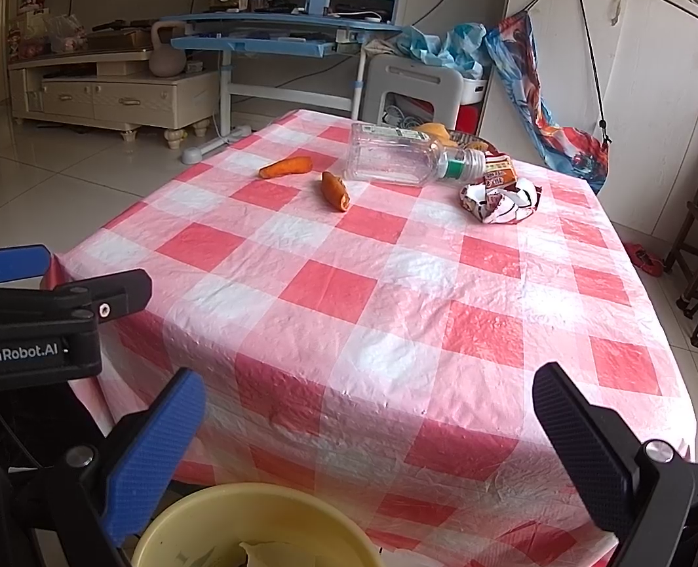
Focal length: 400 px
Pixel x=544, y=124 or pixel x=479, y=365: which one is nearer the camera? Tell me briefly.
Pixel x=479, y=365 is nearer the lens.
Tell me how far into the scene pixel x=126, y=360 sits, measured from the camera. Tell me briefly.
Somewhere near 288 millimeters.
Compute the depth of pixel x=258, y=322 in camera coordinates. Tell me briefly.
It's about 249 millimeters away.
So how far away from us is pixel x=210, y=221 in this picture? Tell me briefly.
Depth: 338 millimeters.
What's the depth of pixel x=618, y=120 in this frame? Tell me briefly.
1069 millimeters or so.
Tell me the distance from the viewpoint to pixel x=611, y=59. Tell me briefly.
Somewhere near 961 millimeters.
